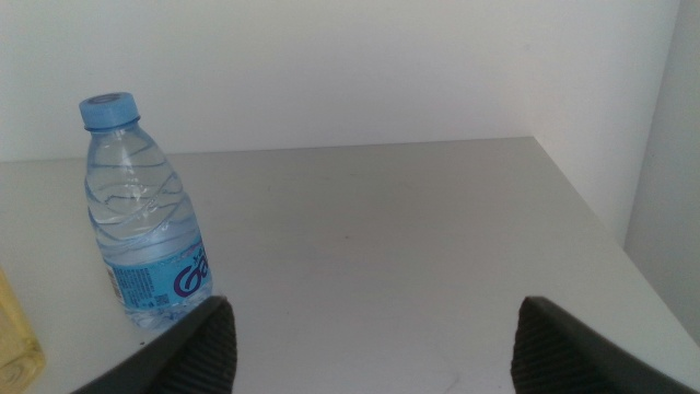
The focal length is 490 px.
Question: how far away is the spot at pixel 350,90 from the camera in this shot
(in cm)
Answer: I'd say 61.5 centimeters.

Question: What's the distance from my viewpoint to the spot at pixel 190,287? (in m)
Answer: Somewhere near 0.349 meters.

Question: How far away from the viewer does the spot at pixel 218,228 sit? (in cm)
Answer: That's 48.1 centimeters.

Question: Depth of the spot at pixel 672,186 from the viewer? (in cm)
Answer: It's 60.6 centimeters away.

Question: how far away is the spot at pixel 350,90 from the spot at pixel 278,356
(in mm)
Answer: They're about 372 millimeters apart.

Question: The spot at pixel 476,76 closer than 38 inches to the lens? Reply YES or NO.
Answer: YES

